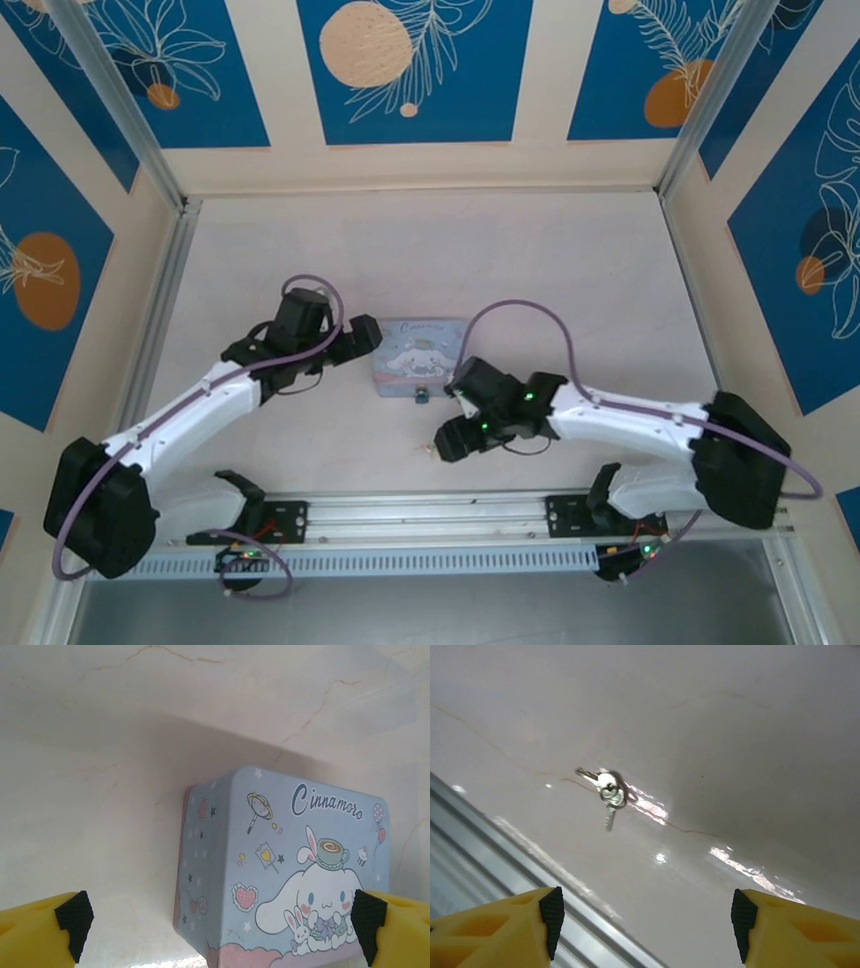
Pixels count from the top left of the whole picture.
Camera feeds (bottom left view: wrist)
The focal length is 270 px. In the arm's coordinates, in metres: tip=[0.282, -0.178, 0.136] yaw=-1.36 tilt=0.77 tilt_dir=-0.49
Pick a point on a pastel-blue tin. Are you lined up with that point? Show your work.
Pastel-blue tin: at (282, 840)
Going straight down, the gripper lands at: (132, 870)
Offset right in the image ≈ 0.076 m
Offset up in the image ≈ 0.021 m
Image right, in the arm's axes = (cos(yaw), sin(yaw)) = (cos(-1.36), sin(-1.36)) = (0.209, -0.978)
Image up, in the arm's axes = (-sin(yaw), cos(yaw)) = (0.978, 0.209)
Move = offset right × image right + offset up × image up = 0.076 × (0.209, -0.978) + 0.021 × (0.978, 0.209) = (0.036, -0.070) m
New position = tip + move = (0.282, -0.178) + (0.036, -0.070) = (0.318, -0.248) m
Distance to move = √(0.036² + (-0.070)²) = 0.079 m
Lined up (within 0.02 m)? 0.079 ≥ 0.02, so no
